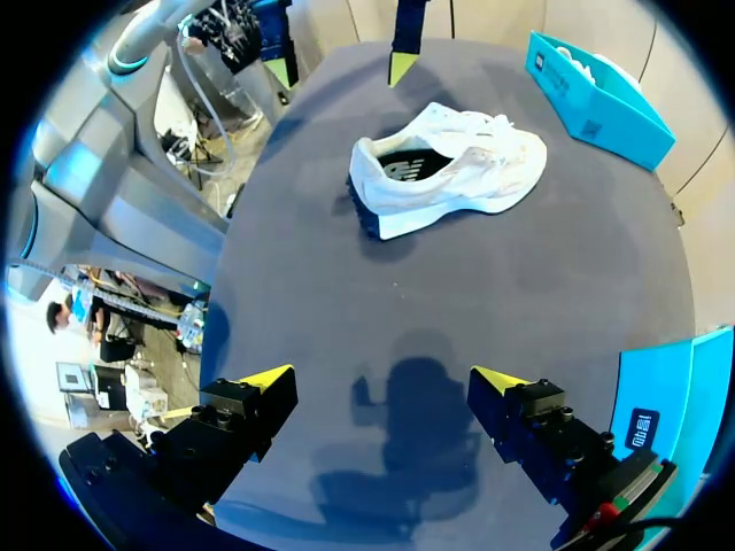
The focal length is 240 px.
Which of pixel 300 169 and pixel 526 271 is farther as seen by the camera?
pixel 300 169

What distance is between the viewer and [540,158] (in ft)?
0.822

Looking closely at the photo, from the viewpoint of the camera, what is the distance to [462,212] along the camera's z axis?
0.981 ft

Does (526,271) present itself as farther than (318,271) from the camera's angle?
No

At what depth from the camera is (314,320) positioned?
293mm

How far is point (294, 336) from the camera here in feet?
0.955

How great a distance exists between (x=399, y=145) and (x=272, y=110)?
5.216ft

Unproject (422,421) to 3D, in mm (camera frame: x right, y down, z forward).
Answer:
(44, 158, 238)

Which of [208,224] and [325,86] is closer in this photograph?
[325,86]

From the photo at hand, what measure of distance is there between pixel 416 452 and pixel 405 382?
0.295 ft

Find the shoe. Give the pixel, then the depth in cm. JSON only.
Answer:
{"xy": [450, 172], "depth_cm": 21.9}

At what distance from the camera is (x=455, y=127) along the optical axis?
24.0 cm

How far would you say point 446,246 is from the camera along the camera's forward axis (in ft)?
0.953

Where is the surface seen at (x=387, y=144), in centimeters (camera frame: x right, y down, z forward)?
(0.5, -15.9, 24.7)

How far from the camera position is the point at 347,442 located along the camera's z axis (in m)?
0.244

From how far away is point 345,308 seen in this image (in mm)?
291

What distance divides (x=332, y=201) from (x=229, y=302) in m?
0.226

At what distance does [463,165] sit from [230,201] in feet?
3.856
